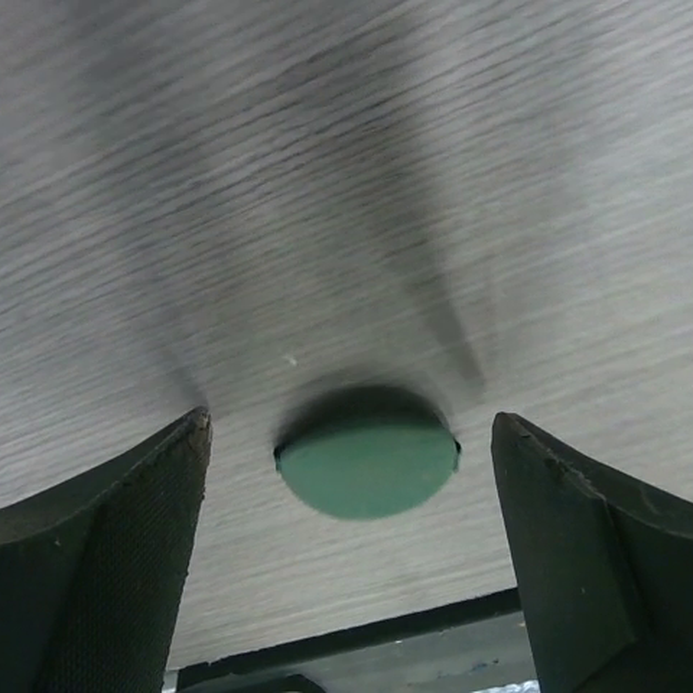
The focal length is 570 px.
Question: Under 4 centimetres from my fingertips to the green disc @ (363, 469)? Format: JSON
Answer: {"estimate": true}

